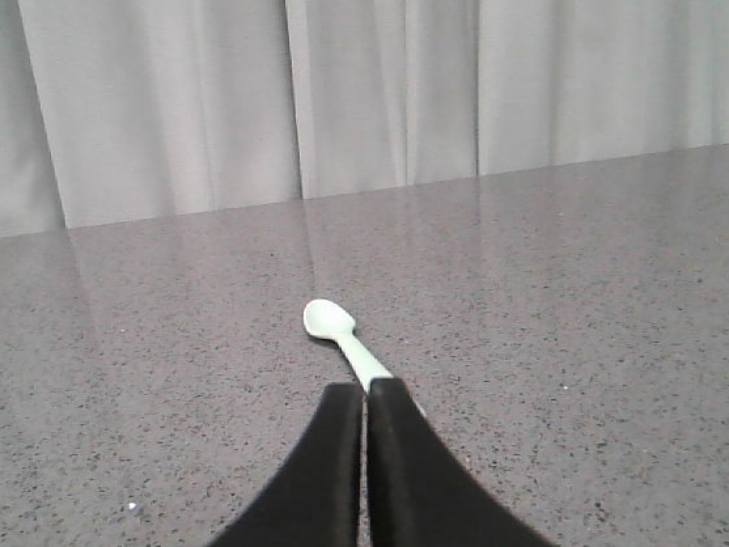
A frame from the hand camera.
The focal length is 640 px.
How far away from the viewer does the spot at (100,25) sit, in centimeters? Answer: About 69.3 centimeters from the camera.
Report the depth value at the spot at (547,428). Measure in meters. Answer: 0.328 meters or so.
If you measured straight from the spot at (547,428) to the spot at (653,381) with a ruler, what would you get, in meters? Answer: About 0.076 meters apart.
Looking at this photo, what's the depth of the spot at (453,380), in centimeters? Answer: 37.7 centimeters.
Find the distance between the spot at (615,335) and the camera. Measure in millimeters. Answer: I'd say 411 millimeters.
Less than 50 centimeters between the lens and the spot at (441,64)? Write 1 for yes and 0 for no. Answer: 0
